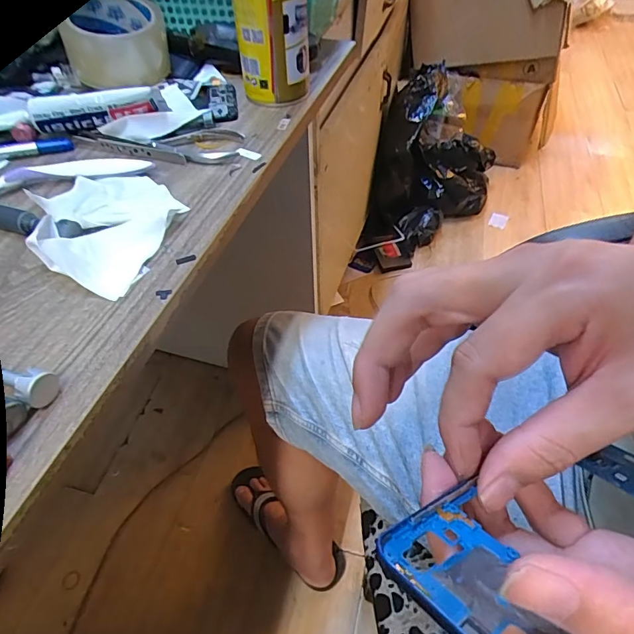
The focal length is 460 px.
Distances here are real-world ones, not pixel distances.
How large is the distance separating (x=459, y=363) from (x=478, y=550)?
0.067m

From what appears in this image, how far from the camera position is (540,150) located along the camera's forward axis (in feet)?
5.652

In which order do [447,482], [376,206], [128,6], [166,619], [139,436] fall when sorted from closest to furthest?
[447,482] < [128,6] < [166,619] < [139,436] < [376,206]

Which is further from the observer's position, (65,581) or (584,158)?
(584,158)

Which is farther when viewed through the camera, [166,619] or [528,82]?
[528,82]

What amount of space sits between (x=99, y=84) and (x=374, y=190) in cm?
102.2

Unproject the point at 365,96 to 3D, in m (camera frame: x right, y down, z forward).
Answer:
(0.126, -0.569, 1.189)

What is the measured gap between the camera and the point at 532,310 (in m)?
0.173

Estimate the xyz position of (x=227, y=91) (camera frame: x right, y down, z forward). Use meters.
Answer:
(-0.092, -0.233, 0.476)

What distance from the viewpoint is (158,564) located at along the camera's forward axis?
34.00 inches

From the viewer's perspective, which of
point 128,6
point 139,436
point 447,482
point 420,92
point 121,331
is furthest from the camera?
point 420,92

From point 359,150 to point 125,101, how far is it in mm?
1028

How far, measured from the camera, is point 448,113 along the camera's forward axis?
1.502 metres

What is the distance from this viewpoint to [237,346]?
0.580 metres

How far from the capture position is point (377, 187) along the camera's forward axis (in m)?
1.408

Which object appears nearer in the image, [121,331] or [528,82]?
[121,331]

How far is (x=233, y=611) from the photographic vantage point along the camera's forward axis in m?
0.816

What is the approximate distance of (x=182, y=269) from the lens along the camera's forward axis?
0.303 m

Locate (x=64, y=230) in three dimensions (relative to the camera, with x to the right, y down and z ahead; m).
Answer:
(-0.171, -0.059, 0.312)

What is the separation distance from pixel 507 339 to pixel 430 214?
1.303 m

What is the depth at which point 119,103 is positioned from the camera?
0.400m

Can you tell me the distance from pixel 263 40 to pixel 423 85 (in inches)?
39.43

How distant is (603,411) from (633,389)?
0.013 meters
